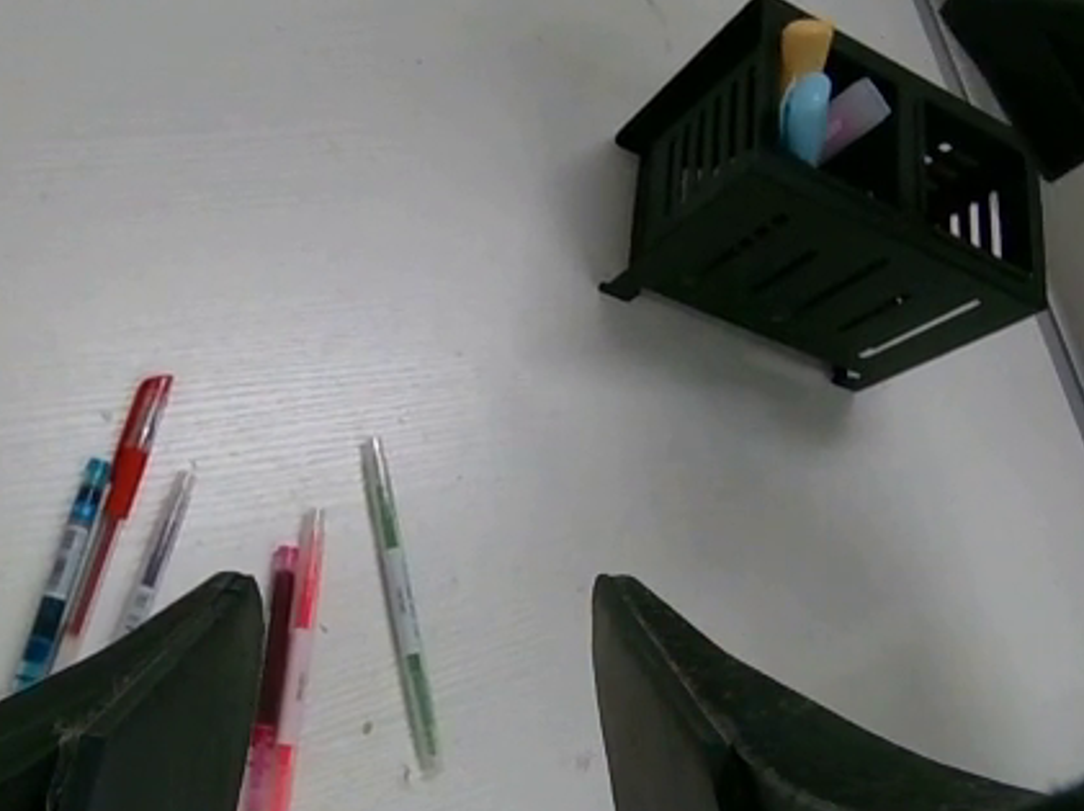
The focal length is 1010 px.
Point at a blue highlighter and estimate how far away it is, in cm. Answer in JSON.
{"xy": [807, 101], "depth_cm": 45.9}
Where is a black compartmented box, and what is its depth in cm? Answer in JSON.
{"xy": [876, 261], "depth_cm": 48.5}
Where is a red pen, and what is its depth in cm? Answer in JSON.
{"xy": [150, 402], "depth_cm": 42.4}
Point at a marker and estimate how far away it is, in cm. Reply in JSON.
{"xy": [310, 565], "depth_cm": 43.9}
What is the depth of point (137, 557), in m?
0.412
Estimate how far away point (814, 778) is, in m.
0.072
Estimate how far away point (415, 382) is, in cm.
48.8
